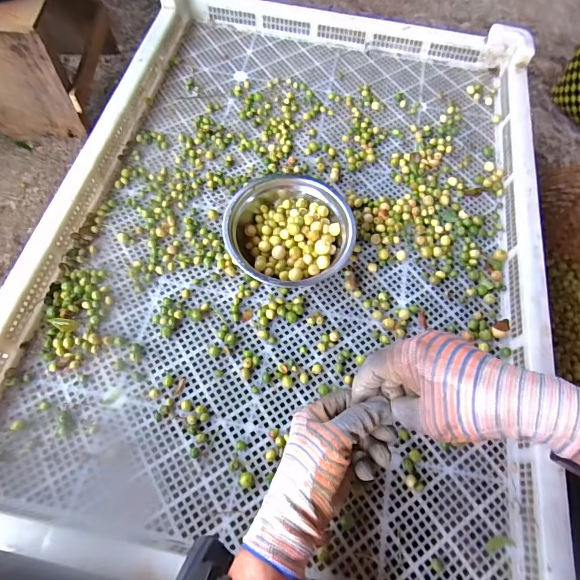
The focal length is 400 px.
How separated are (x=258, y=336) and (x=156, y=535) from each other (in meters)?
0.213

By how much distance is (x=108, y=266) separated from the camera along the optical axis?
0.498m

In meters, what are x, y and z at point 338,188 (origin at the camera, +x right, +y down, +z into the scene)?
(0.068, -0.144, 0.570)

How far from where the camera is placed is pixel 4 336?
42.4 cm

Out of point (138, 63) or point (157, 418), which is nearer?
point (157, 418)

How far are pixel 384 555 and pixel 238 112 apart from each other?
1.955ft

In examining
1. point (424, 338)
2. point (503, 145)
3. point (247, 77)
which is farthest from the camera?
point (247, 77)

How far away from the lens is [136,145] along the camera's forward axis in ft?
1.916

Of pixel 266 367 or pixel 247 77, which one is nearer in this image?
pixel 266 367

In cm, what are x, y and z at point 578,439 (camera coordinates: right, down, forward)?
(17.6, 9.1, 24.6)

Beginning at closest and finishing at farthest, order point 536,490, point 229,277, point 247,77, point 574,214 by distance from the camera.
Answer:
point 536,490, point 229,277, point 247,77, point 574,214

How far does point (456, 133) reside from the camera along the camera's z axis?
0.609 meters

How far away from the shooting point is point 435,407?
11.23 inches

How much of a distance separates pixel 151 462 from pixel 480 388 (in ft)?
1.021

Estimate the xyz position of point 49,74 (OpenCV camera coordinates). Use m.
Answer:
(-0.486, -0.435, 0.816)

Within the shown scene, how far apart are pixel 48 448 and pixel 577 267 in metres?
0.925

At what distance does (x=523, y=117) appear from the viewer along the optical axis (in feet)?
1.910

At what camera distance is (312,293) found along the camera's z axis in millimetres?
496

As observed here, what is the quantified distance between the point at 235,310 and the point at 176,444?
158 mm

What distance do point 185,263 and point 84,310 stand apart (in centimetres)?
12.7

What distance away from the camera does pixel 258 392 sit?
435mm

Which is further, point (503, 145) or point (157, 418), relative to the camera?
point (503, 145)

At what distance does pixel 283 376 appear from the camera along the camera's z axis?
0.442 meters
